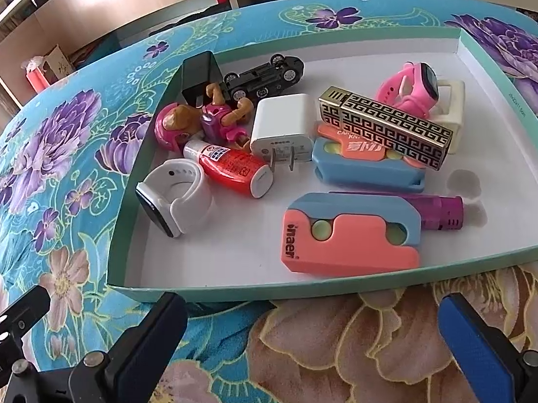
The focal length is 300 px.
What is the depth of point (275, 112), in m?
0.194
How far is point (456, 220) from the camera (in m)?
0.155
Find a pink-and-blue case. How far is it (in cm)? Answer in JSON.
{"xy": [351, 236], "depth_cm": 14.5}
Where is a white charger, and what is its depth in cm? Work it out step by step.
Location: (280, 134)
Opposite edges: (252, 131), (316, 131)
Size in pixels = 316 - 252 = 64 px
Actual size: about 4.2 cm
Depth = focal length * actual size / size in pixels = 300 * 4.2 / 64 = 19.7 cm
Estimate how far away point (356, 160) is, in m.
0.172
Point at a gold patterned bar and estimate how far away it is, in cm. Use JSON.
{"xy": [390, 126], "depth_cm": 15.4}
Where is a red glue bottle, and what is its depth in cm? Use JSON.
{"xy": [237, 170], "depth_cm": 18.1}
